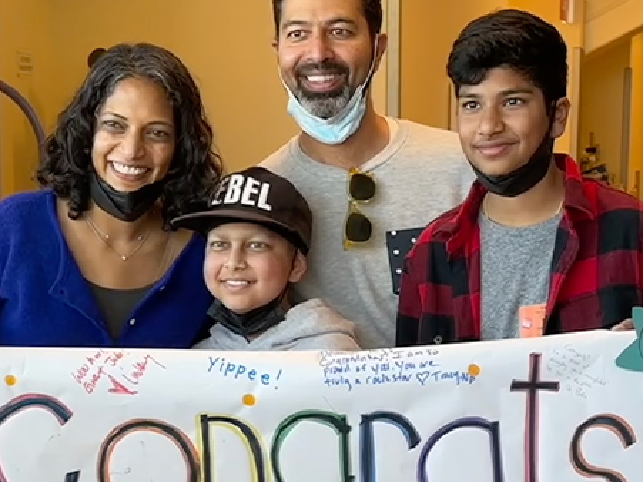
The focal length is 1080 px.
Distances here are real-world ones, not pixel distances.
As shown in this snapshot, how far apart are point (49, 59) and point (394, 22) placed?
4.78ft

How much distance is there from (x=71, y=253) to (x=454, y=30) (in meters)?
3.84

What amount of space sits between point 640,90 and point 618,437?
9473 mm

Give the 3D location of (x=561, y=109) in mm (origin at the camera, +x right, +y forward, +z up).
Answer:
(418, 1887, 230)

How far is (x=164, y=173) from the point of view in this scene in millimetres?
2054

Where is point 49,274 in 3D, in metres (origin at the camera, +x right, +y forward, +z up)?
(-0.51, 2.01, -0.06)

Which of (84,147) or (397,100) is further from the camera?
(397,100)

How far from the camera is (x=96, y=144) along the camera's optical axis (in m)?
2.03

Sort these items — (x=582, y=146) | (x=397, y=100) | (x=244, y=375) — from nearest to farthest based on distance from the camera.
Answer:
1. (x=244, y=375)
2. (x=397, y=100)
3. (x=582, y=146)

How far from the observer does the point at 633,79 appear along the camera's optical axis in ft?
33.3

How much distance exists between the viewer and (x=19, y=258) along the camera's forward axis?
200cm

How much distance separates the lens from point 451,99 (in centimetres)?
562

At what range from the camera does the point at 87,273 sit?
205 centimetres

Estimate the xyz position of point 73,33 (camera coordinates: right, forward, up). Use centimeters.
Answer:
(-105, 459, 88)

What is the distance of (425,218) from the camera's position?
214cm

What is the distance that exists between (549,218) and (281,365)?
53 cm

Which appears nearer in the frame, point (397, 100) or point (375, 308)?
point (375, 308)

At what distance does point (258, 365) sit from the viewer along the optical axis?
1.77 m

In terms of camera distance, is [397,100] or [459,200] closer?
[459,200]

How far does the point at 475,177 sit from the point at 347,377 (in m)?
0.59

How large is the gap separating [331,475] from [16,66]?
2925mm

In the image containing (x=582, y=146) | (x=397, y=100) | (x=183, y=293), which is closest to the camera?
(x=183, y=293)

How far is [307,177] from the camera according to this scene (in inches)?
86.9
